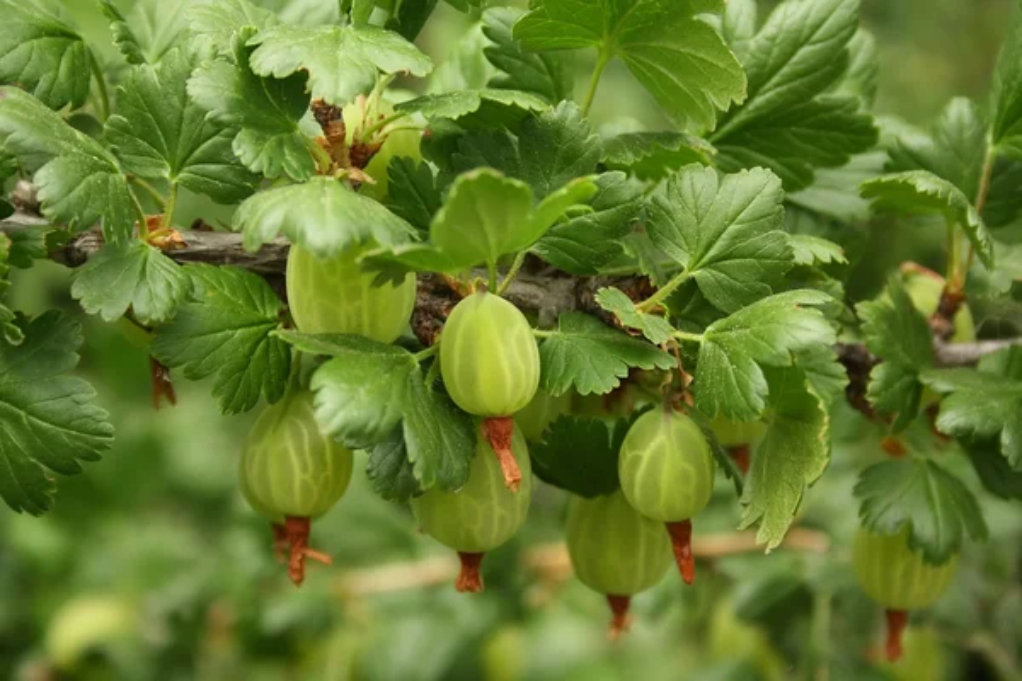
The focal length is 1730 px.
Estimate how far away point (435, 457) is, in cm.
26.4
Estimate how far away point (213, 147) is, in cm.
28.8
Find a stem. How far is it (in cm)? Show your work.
Position in the image: (981, 196)
Endpoints: (963, 285), (992, 145)
Apparent size = √((992 - 963)² + (285 - 145)²) = 143 px
Actual size ≈ 2.8 cm
Depth = focal length · actual size / apparent size = 1730 · 2.8 / 143 = 33.9 cm
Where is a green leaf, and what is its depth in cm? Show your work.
Position in the image: (486, 222)
Endpoints: (375, 263), (591, 181)
Apparent size = √((591 - 375)² + (263 - 181)²) = 231 px
Actual size ≈ 3.4 cm
Depth = focal length · actual size / apparent size = 1730 · 3.4 / 231 = 25.5 cm
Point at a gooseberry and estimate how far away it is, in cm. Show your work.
Position in the image: (491, 368)
Endpoints: (479, 291), (511, 489)
Apparent size = √((511 - 479)² + (489 - 291)²) = 201 px
Actual size ≈ 3.1 cm
Depth = focal length · actual size / apparent size = 1730 · 3.1 / 201 = 26.7 cm
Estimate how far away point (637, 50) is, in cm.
29.6
